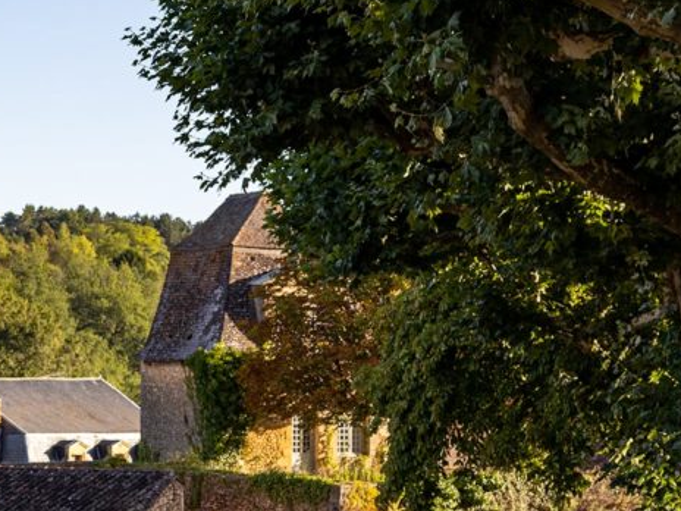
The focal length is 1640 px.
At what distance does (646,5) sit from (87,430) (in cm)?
4906

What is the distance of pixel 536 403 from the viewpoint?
23.3 meters

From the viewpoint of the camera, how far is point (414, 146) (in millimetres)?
17617

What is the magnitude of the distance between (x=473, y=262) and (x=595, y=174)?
6653mm

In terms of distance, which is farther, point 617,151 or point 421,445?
point 421,445

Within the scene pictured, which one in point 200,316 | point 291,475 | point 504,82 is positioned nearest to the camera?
point 504,82

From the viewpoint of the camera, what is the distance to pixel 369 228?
20.1 meters

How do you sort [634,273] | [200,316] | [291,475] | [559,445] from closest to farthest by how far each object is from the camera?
[634,273] < [559,445] < [291,475] < [200,316]

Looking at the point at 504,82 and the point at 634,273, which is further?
the point at 634,273

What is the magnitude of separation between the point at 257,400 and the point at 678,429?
23129 millimetres

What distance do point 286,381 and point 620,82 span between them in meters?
25.1

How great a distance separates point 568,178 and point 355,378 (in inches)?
515

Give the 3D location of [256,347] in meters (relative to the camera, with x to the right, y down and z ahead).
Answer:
(-2.21, 2.41, 43.03)

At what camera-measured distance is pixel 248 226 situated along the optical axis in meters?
47.4

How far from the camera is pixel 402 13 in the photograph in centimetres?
1251

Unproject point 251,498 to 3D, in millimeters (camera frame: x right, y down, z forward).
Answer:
(-2051, 5616, 37843)

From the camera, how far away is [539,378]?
2266 cm

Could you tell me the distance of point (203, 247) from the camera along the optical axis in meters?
48.0

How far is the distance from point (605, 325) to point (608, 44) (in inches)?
355

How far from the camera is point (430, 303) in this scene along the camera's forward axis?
2343 centimetres

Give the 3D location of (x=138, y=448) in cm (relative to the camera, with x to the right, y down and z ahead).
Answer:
(-578, 553, 4677)

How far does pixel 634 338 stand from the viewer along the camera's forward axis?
68.3ft
